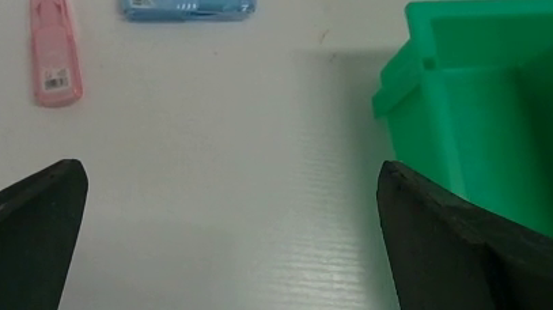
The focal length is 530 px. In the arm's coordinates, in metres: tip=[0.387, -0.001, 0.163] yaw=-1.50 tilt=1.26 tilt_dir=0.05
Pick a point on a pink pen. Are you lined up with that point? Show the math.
Pink pen: at (57, 78)
Spot straight below the gripper: (215, 245)
Gap right in the image ~ -0.095 m
Gap up in the image ~ 0.093 m
Image right, in the arm's axes = (cos(yaw), sin(yaw)) = (cos(-1.50), sin(-1.50)) = (0.071, -0.997)
Image up, in the arm's axes = (-sin(yaw), cos(yaw)) = (0.997, 0.071)
Move = gap right * image right + gap up * image up = -0.095 * (0.071, -0.997) + 0.093 * (0.997, 0.071) = (0.086, 0.101) m
New position = tip + move = (0.387, -0.001) + (0.086, 0.101) = (0.473, 0.100) m
Distance to move = sqrt(0.086**2 + 0.101**2) = 0.133 m
Lined up (within 0.02 m)? 0.133 >= 0.02, so no
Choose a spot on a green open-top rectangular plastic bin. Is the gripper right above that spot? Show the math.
Green open-top rectangular plastic bin: at (512, 99)
Spot straight below the gripper: (215, 245)
Gap right in the image ~ 0.190 m
Gap up in the image ~ 0.094 m
Image right, in the arm's axes = (cos(yaw), sin(yaw)) = (cos(-1.50), sin(-1.50)) = (0.071, -0.997)
Image up, in the arm's axes = (-sin(yaw), cos(yaw)) = (0.997, 0.071)
Move = gap right * image right + gap up * image up = 0.190 * (0.071, -0.997) + 0.094 * (0.997, 0.071) = (0.107, -0.183) m
New position = tip + move = (0.387, -0.001) + (0.107, -0.183) = (0.494, -0.184) m
Distance to move = sqrt(0.107**2 + (-0.183)**2) = 0.212 m
Lined up (within 0.02 m)? 0.212 >= 0.02, so no
